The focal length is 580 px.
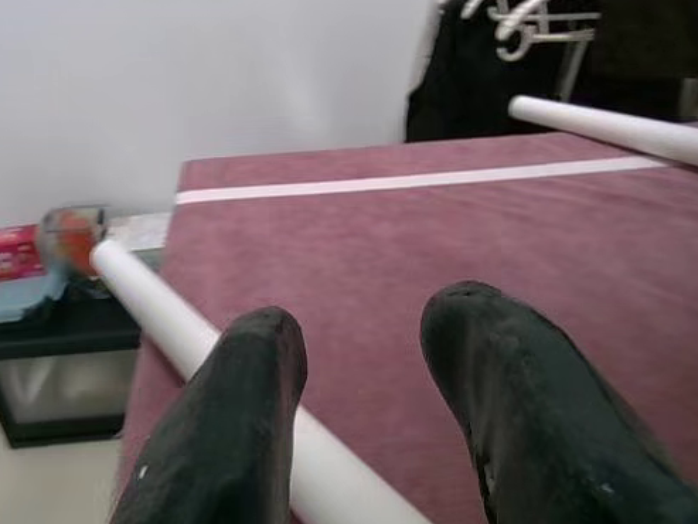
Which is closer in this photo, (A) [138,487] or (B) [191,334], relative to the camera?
(A) [138,487]

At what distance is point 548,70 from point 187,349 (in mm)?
683

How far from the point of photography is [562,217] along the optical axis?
513mm

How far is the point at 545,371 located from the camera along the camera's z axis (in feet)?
0.221

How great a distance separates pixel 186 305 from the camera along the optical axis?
0.363 m

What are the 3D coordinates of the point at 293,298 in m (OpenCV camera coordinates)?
(-0.040, 0.026, 0.404)

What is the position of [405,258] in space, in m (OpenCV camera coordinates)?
(0.044, -0.003, 0.451)

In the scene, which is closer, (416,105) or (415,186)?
(415,186)

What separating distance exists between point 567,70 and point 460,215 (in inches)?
16.30

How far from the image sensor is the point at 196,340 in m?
0.319

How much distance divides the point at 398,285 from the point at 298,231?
0.110m

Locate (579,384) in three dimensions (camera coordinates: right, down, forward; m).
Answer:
(0.026, 0.014, 0.066)

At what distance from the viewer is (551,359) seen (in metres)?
0.069

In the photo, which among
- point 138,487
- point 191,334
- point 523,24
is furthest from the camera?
point 523,24

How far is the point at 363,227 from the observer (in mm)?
493

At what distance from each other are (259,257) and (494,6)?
1.737 ft

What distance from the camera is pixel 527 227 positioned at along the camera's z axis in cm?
49.6

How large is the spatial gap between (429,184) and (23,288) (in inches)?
27.63

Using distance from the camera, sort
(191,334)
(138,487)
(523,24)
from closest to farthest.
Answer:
(138,487) → (191,334) → (523,24)

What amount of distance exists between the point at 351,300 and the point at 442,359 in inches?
12.25

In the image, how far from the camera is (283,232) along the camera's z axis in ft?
1.582

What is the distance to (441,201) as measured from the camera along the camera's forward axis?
542mm

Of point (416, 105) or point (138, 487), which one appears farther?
point (416, 105)
